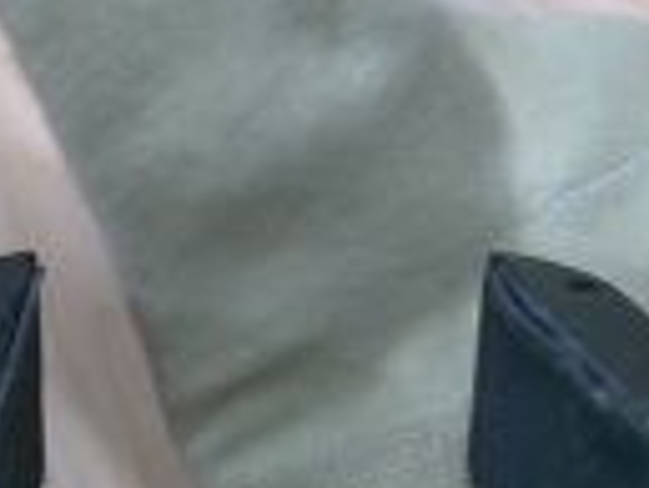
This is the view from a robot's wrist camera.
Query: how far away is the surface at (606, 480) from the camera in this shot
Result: The depth is 7.7cm.
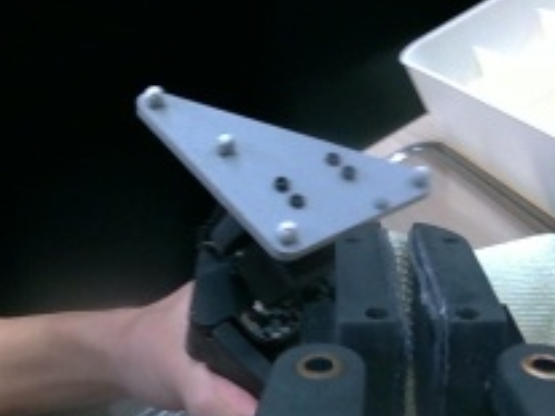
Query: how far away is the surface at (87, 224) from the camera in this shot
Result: The depth is 130.1cm.
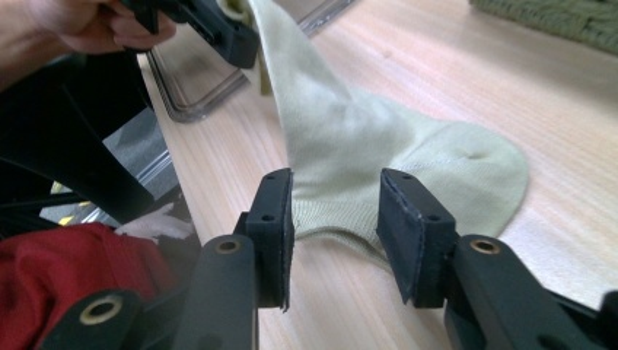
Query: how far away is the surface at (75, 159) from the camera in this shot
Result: The depth is 38.9cm.
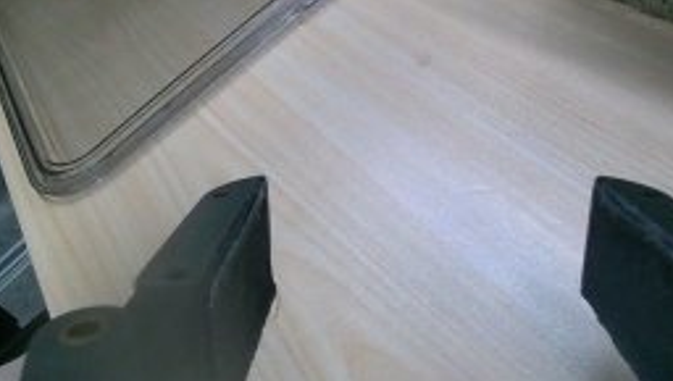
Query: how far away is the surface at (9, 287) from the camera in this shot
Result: The depth is 128.6cm.
